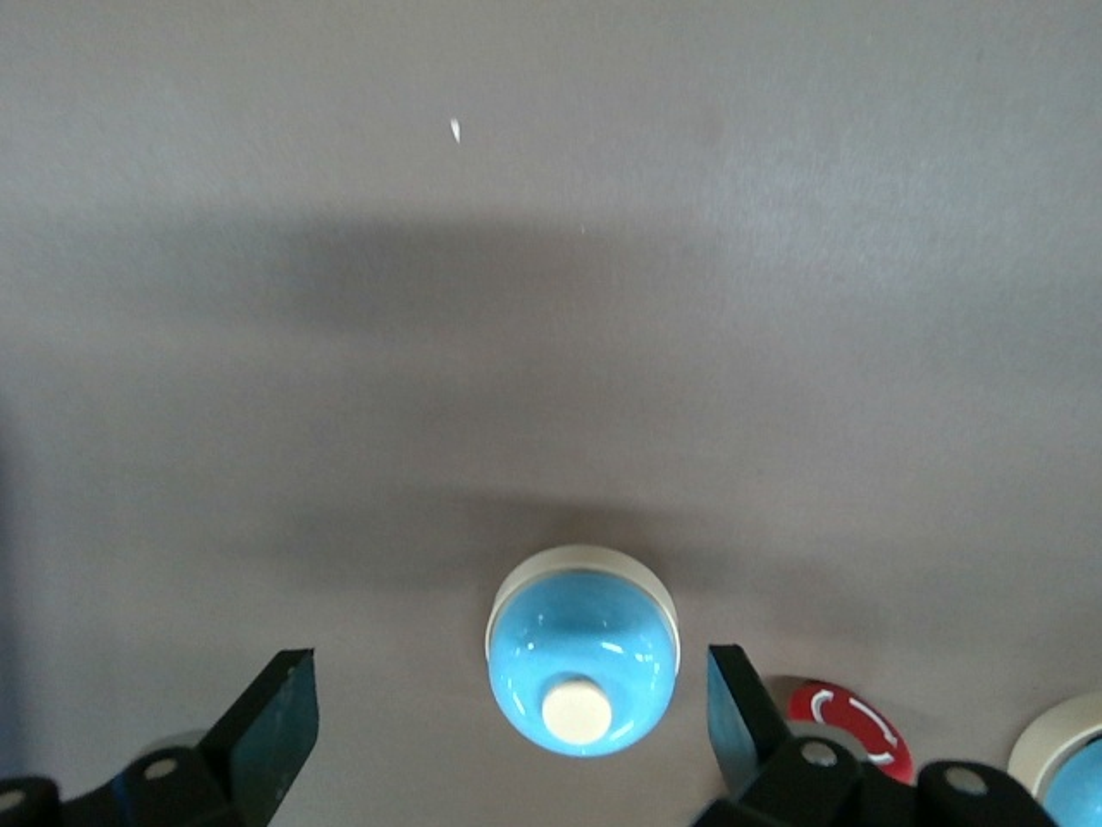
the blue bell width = 58 millimeters.
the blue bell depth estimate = 189 millimeters.
